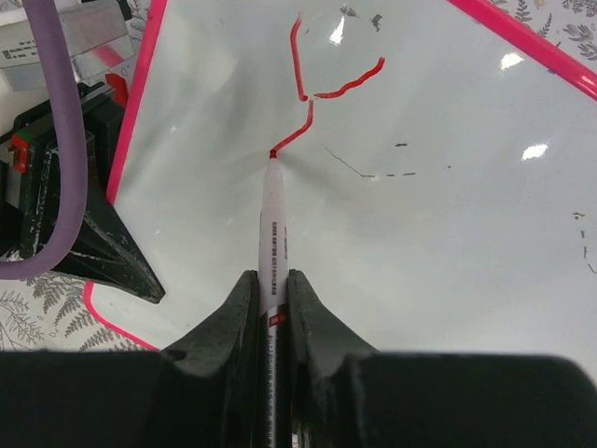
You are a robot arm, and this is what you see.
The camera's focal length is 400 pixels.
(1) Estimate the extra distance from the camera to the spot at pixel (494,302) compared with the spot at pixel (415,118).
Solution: ~4.4cm
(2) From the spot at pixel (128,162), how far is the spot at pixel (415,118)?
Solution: ~13.8cm
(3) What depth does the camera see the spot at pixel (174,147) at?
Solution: ~18.7cm
